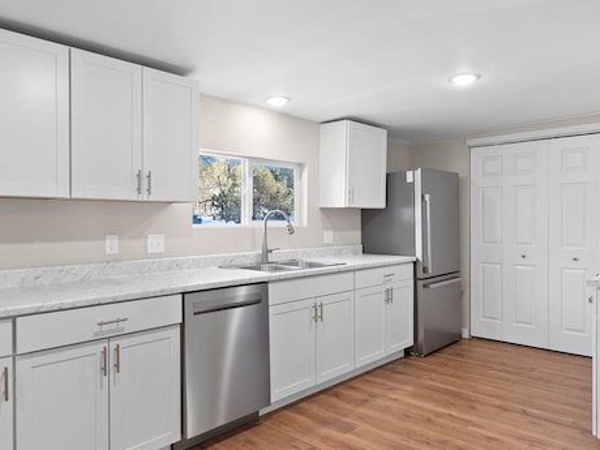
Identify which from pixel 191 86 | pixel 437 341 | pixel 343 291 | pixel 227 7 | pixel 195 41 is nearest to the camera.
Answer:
pixel 227 7

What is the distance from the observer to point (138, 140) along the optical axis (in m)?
2.64

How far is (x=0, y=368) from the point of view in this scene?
6.00 ft

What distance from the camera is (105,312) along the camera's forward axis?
213 centimetres

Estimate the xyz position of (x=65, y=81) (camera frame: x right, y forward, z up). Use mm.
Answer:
(-1188, 2344, 728)

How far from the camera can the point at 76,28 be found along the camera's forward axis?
2.26 m

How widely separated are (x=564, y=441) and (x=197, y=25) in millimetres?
2970

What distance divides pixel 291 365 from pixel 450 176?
265 centimetres

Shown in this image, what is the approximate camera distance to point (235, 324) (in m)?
2.69

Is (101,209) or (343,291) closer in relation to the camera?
(101,209)

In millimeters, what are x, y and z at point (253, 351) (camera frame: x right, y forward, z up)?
(-280, 2797, -765)

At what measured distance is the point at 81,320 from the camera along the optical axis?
2.05 meters

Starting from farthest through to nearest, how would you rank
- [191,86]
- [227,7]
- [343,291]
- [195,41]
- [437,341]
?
[437,341] > [343,291] > [191,86] > [195,41] > [227,7]

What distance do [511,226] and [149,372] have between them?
3.78 metres

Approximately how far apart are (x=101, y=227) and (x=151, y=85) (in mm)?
904

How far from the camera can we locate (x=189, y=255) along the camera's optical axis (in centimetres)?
328

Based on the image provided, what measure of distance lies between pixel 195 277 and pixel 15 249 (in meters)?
0.96

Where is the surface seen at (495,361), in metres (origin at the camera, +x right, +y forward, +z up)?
(1.72, 4.09, -1.21)

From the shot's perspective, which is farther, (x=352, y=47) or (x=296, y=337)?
(x=296, y=337)

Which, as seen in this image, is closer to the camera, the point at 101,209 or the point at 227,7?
the point at 227,7

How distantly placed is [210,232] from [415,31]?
1.96 m

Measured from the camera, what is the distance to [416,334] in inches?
169

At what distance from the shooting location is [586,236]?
4.20m
